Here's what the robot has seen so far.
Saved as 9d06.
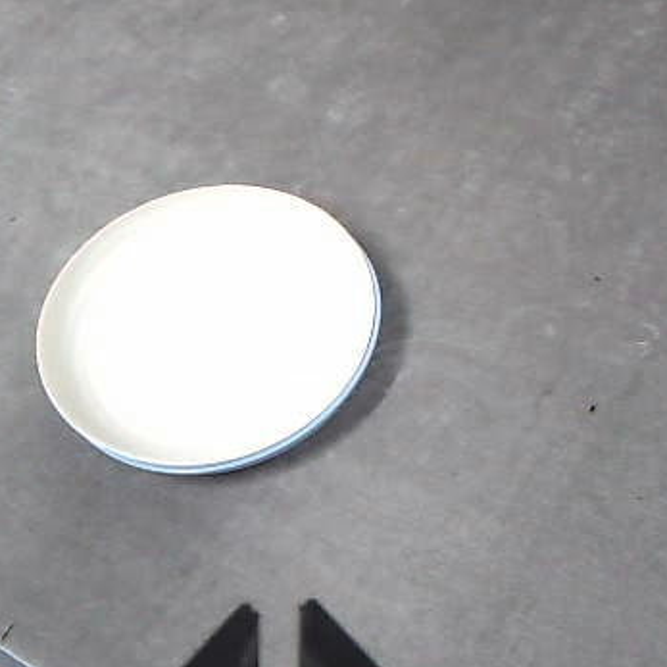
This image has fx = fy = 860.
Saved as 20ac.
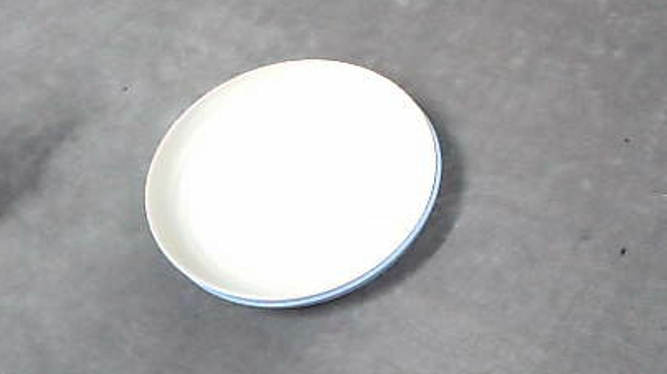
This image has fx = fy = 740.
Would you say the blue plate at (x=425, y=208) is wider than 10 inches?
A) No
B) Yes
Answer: A
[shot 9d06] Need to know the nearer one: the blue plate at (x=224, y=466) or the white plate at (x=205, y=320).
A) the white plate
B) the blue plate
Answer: B
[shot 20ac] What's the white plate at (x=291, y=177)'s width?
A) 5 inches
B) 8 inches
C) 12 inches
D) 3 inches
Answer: B
